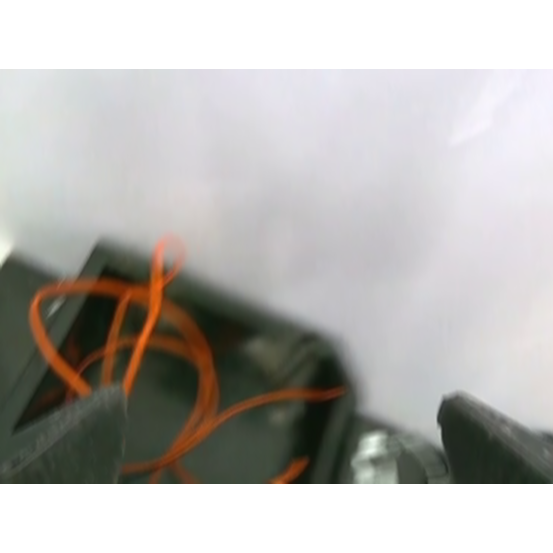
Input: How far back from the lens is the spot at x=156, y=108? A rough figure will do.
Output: The camera is 23 cm from the spot at x=156, y=108.
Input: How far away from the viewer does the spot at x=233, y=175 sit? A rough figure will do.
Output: The camera is 25 cm from the spot at x=233, y=175.
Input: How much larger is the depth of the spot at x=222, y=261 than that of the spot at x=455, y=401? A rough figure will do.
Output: I'd say 16 cm.
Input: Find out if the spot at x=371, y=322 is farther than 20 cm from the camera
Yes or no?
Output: yes
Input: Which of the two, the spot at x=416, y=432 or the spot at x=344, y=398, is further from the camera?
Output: The spot at x=416, y=432 is deeper.
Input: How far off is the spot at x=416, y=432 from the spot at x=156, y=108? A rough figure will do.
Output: Around 28 cm.
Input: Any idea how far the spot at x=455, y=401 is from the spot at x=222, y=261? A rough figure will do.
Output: Around 18 cm.
